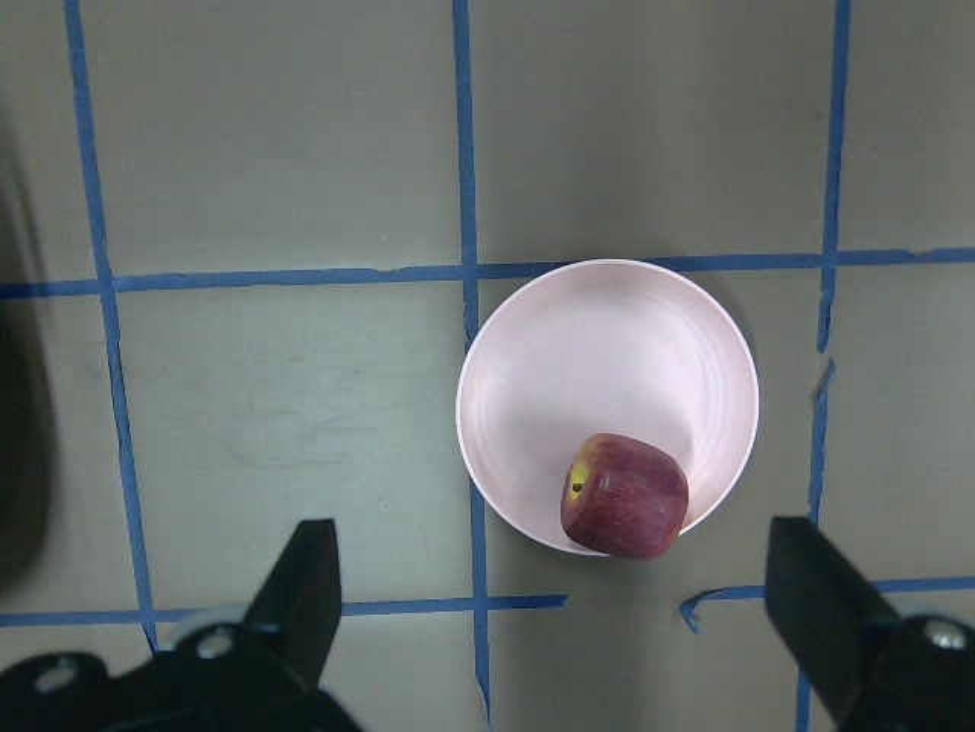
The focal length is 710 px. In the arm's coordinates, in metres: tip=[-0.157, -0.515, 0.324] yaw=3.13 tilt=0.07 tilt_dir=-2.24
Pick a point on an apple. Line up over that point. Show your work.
Apple: pixel (625, 494)
Where the gripper would land: (509, 348)
Gap right in the image: about 0.065 m
Gap up in the image: about -0.078 m
Image right, in the arm's axes = (cos(yaw), sin(yaw)) = (cos(3.13), sin(3.13)) = (-1.000, 0.012)
Image up, in the arm's axes = (-sin(yaw), cos(yaw)) = (-0.012, -1.000)
Move = gap right * image right + gap up * image up = 0.065 * (-1.000, 0.012) + (-0.078) * (-0.012, -1.000) = (-0.064, 0.079) m
New position = tip + move = (-0.157, -0.515) + (-0.064, 0.079) = (-0.221, -0.436) m
Length of the move = sqrt((-0.064)^2 + 0.079^2) = 0.102 m
Lined up to begin with (within 0.02 m)? 0.102 >= 0.02, so no
